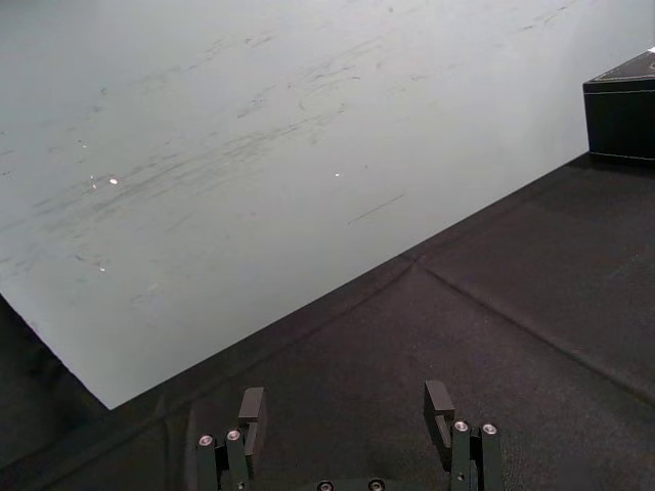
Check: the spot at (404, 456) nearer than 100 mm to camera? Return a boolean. false
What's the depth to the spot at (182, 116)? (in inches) 23.1 in
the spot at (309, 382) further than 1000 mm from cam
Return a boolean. false
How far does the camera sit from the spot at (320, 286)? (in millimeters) 692 mm
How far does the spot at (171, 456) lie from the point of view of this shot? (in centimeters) 41.0 cm
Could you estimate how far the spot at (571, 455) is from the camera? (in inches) 9.3 in
